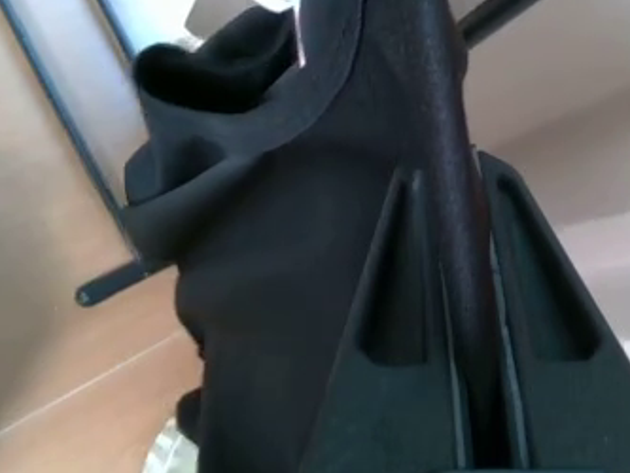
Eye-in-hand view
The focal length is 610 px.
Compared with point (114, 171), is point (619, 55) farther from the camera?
No
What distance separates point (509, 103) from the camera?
73.0cm
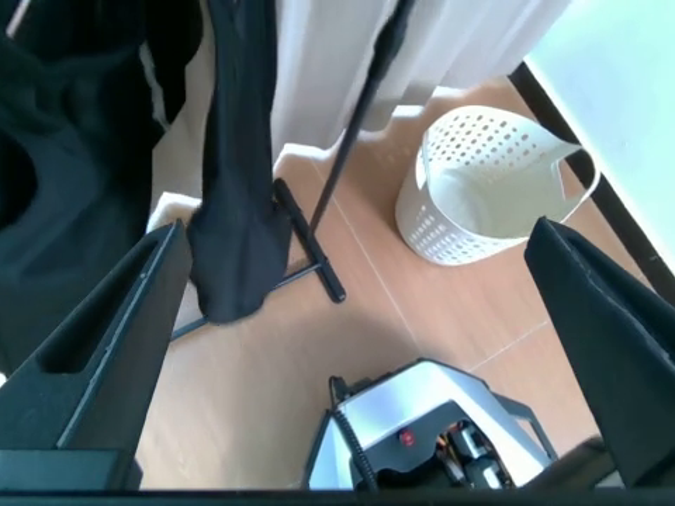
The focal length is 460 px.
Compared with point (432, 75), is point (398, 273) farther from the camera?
Yes
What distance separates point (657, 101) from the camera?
132.8cm
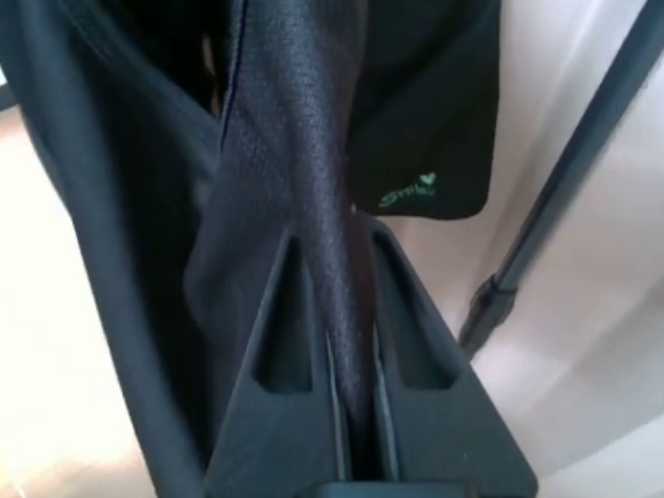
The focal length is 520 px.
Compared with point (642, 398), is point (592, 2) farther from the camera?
No
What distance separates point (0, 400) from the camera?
115.6cm
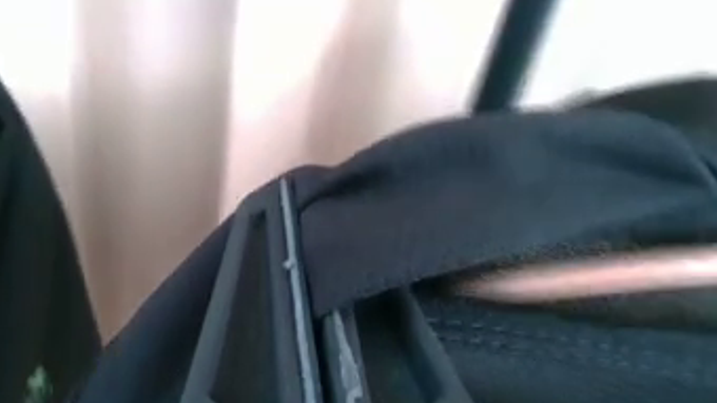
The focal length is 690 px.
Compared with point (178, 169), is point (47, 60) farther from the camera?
No
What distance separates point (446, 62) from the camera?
66.9cm
